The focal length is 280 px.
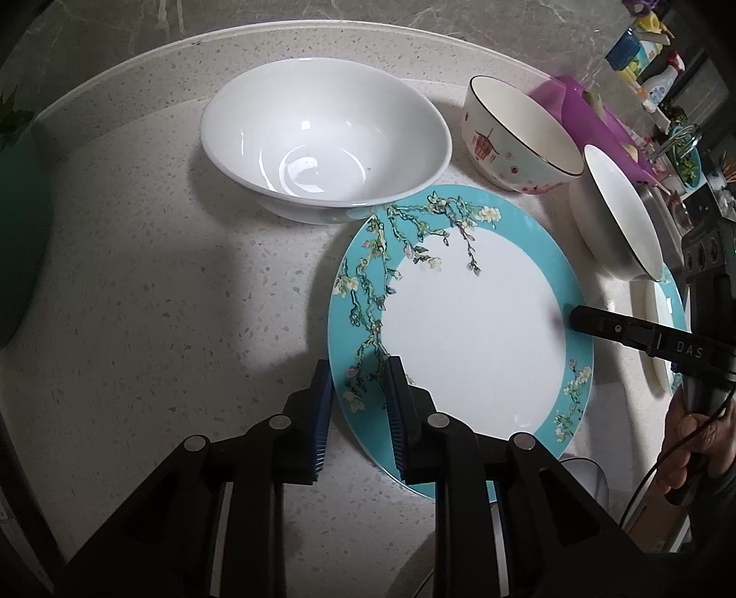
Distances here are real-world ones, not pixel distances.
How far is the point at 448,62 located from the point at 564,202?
199 millimetres

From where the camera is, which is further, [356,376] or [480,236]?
[480,236]

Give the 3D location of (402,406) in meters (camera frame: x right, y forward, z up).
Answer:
(0.015, 0.087, -0.035)

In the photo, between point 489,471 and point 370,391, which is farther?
point 370,391

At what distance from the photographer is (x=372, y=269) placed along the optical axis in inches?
5.61

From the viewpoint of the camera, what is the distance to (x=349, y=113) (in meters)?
0.171

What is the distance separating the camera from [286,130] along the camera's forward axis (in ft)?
0.535

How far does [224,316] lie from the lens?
13.4cm

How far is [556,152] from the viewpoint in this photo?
0.582ft

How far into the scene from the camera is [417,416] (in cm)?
8.1

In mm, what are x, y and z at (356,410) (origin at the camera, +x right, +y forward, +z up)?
(0, 118, -49)

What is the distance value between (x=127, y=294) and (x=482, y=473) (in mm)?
182

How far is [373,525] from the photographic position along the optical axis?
0.374 feet

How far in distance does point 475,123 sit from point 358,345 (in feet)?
0.577

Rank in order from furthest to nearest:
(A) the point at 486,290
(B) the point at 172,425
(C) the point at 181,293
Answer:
(A) the point at 486,290, (C) the point at 181,293, (B) the point at 172,425

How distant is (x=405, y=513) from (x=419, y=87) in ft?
1.188

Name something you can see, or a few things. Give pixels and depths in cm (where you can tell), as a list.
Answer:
- purple board (584, 111)
- plate (469, 331): 15.1 cm
- painted bowl (515, 134)
- speckled bench (161, 299): 12.8 cm
- small white bowl (617, 216)
- big white bowl (322, 138): 17.4 cm

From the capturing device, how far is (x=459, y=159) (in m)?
0.206
